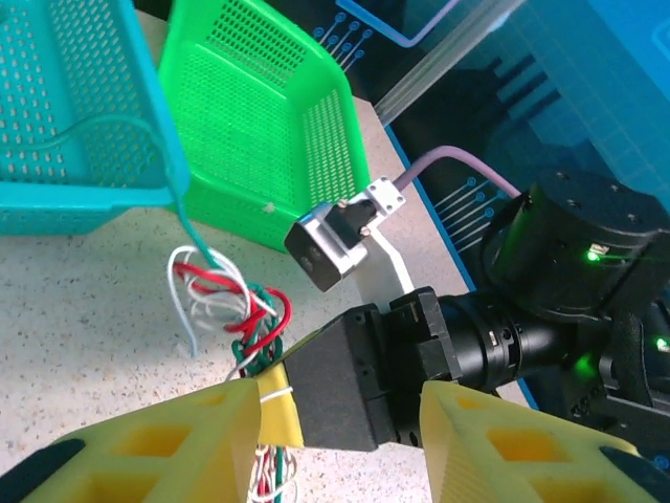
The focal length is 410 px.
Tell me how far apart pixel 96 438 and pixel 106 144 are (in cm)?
34.4

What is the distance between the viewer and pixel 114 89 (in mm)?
345

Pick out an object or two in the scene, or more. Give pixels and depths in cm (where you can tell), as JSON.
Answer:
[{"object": "green basket", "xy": [262, 126], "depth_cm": 57.9}, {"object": "teal basket", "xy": [157, 115], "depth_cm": 31.4}, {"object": "cables", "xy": [259, 323]}]

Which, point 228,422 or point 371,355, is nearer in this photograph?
point 228,422

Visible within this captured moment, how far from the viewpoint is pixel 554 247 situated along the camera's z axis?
0.183 meters

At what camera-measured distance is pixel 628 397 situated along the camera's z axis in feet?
0.672

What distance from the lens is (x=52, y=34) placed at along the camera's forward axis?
398 millimetres

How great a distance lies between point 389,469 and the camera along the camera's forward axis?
42.6 centimetres

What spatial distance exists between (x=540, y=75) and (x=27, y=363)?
32.84 inches

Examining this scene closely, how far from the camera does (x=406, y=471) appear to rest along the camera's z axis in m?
0.440

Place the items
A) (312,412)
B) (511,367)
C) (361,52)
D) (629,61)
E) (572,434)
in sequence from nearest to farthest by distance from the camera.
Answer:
1. (572,434)
2. (312,412)
3. (511,367)
4. (629,61)
5. (361,52)

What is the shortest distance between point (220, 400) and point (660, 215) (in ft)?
0.677

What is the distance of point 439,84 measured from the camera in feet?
2.824

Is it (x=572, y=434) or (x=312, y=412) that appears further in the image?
(x=312, y=412)

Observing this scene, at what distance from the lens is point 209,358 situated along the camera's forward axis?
35.9 centimetres

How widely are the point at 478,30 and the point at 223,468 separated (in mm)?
903

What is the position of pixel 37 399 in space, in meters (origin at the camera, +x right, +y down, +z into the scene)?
(-0.195, 0.098, 0.264)

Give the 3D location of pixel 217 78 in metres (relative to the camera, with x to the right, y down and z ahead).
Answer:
(-0.164, -0.241, 0.565)
